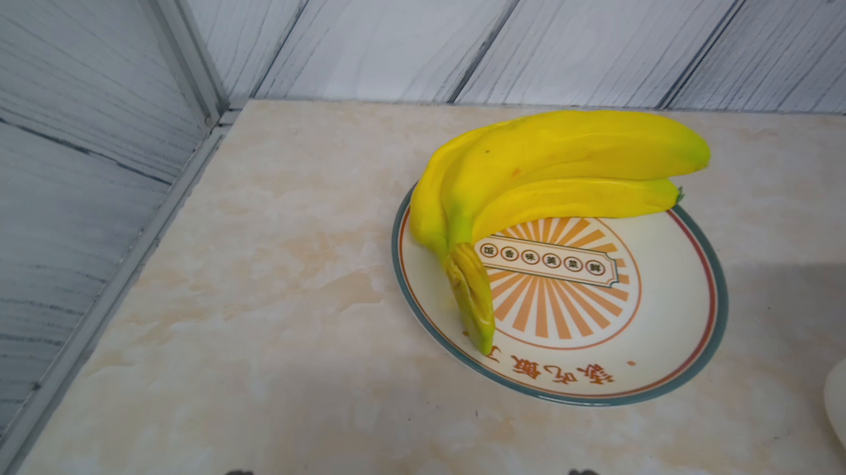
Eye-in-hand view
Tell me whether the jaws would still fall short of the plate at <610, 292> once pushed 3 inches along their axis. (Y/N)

Y.

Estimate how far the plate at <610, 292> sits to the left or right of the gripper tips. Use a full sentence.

The left/right displacement of the plate at <610, 292> relative to the tool tip is 5.2 inches right.

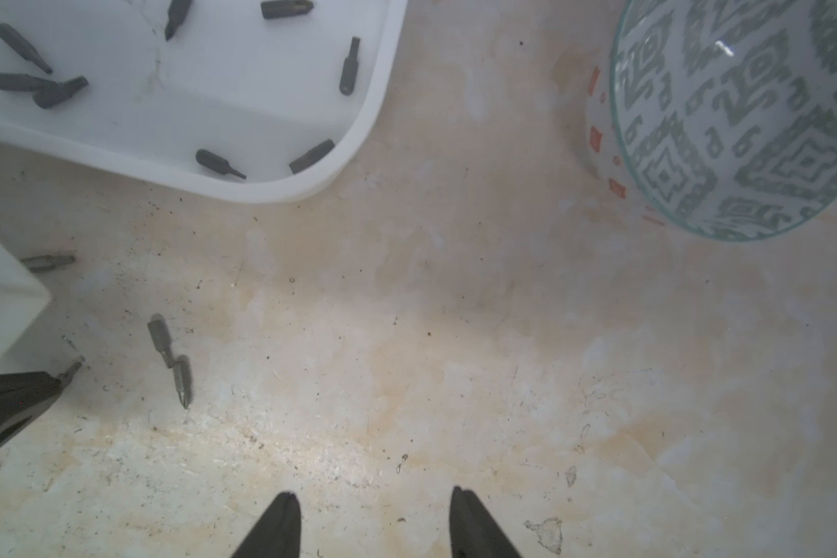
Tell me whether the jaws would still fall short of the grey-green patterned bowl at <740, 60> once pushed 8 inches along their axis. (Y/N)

N.

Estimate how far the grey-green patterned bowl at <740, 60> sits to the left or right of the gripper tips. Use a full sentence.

The left/right displacement of the grey-green patterned bowl at <740, 60> relative to the tool tip is 7.0 inches right.

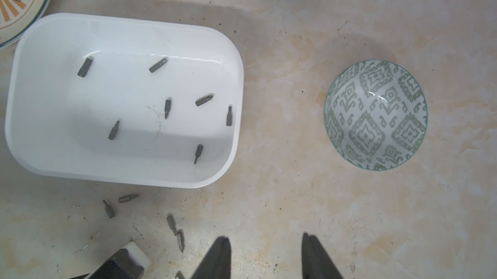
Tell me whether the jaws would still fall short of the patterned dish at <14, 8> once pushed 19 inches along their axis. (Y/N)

N.

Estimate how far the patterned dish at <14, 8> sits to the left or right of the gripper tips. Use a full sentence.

The left/right displacement of the patterned dish at <14, 8> relative to the tool tip is 13.7 inches left.

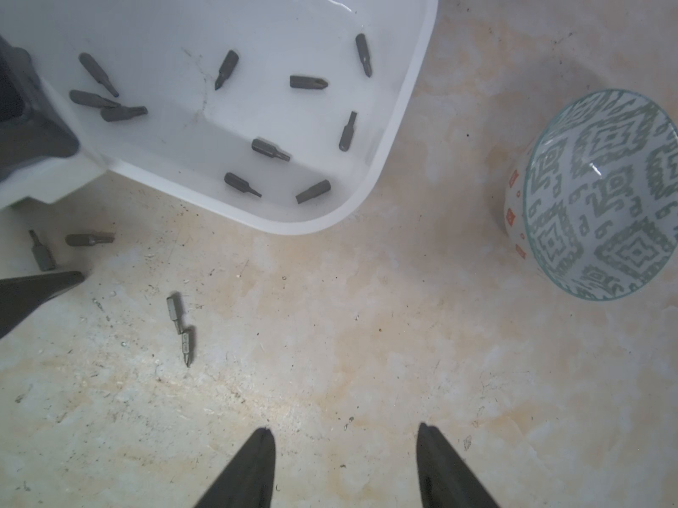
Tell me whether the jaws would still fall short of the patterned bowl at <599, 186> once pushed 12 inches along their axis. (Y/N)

N.

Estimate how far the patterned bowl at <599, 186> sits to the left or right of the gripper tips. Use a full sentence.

The left/right displacement of the patterned bowl at <599, 186> relative to the tool tip is 7.4 inches right.

